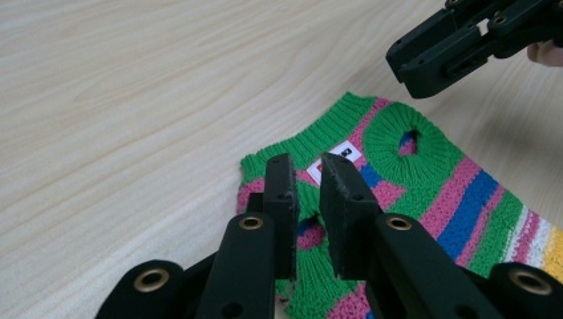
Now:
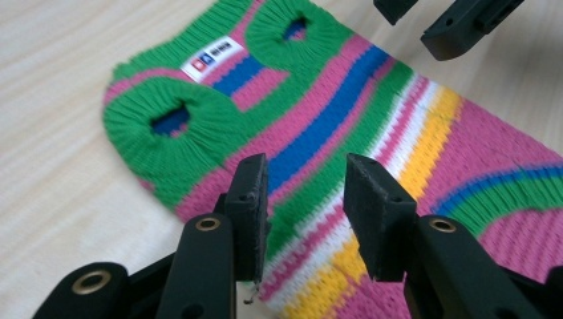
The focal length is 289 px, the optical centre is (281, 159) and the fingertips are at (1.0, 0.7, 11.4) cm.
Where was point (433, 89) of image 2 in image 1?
[545, 228]
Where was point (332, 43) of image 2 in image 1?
[445, 163]
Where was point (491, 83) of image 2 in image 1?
out of view
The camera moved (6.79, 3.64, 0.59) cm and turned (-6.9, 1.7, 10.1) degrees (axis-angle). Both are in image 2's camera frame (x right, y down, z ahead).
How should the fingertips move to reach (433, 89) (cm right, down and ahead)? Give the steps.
In image 1: (545, 228)
Lens distortion: small
Corrected for the turn = (545, 228) rotated by (6.9, -1.7, -10.1) degrees = (531, 146)
Shift in x = 531 - 433 = 98 px
Pixels from centre = 531 - 281 = 250 px
Depth = (focal length * move right - pixels from centre * move ahead) / shift = (289 * 6.79 - 250 * 0.59) / 98 = (1962.31 - 147.5) / 98 = 1814.81 / 98 = 18.5 cm
Right of the camera = (x - centre x) * depth / focal length = (433 - 281) * 18.5 / 289 = 9.7 cm
Down from the camera = (y - centre y) * depth / focal length = (89 - 159) * 18.5 / 289 = -4.5 cm
From the fingertips = (right, down, depth) - fingertips = (9.7, -4.5, 18.5) - (1.0, 0.7, 11.4) = (8.7, -5.2, 7.1) cm
Between the fingers? no
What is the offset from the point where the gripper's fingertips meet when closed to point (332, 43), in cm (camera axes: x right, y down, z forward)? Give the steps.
In image 1: (445, 163)
Lens distortion: small
Corrected for the turn = (445, 163) rotated by (6.9, -1.7, -10.1) degrees = (431, 100)
Shift in x = 431 - 332 = 99 px
Pixels from centre = 431 - 281 = 150 px
Depth = (focal length * move right - pixels from centre * move ahead) / shift = (289 * 6.79 - 150 * 0.59) / 99 = (1962.31 - 88.5) / 99 = 1873.81 / 99 = 18.9 cm
Right of the camera = (x - centre x) * depth / focal length = (332 - 281) * 18.9 / 289 = 3.3 cm
Down from the camera = (y - centre y) * depth / focal length = (43 - 159) * 18.9 / 289 = -7.6 cm
From the fingertips = (right, down, depth) - fingertips = (3.3, -7.6, 18.9) - (1.0, 0.7, 11.4) = (2.3, -8.3, 7.5) cm
Between the fingers? no
